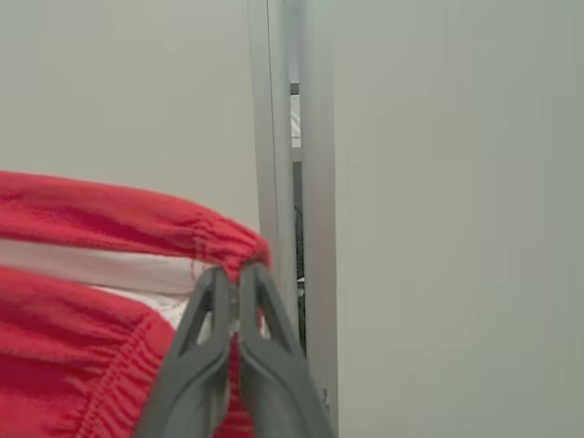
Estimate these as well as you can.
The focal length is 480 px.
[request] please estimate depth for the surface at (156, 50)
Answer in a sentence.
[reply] Relative to the camera, the surface at (156, 50) sits at a depth of 20.0 inches.
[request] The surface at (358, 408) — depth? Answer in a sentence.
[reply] The surface at (358, 408) appears at a camera distance of 20.1 inches.
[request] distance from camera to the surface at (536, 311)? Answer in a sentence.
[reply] Along the camera's viewing axis, the surface at (536, 311) is 18.4 inches out.
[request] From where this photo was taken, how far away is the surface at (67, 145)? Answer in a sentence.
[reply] From the lens, the surface at (67, 145) is about 21.1 inches away.
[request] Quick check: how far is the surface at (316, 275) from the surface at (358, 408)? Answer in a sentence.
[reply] The Euclidean distance from the surface at (316, 275) to the surface at (358, 408) measures 5.8 inches.
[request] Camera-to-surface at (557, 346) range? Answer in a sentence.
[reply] The surface at (557, 346) appears at a camera distance of 18.3 inches.
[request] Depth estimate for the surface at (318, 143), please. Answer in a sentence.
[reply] Relative to the camera, the surface at (318, 143) sits at a depth of 19.5 inches.
